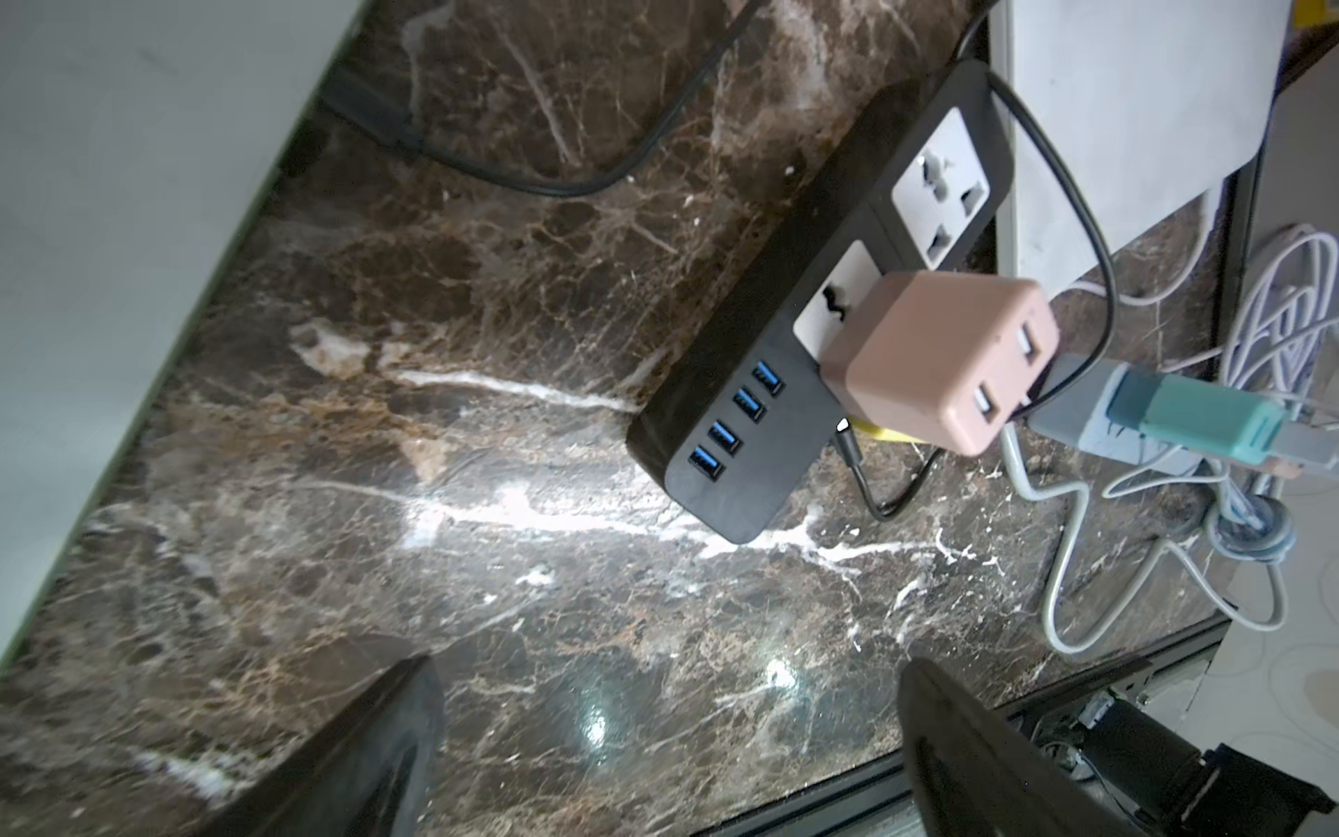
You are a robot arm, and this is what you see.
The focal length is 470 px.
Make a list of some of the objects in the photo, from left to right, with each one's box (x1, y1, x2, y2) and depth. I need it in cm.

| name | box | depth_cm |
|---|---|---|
| black cable | [321, 0, 769, 198] | 10.3 |
| black power strip | [627, 61, 1013, 543] | 14.3 |
| pink usb charger | [820, 271, 1058, 456] | 11.7 |
| black cable | [832, 420, 946, 521] | 18.9 |
| white board | [990, 0, 1289, 296] | 20.3 |
| white cable | [1065, 182, 1223, 307] | 26.0 |

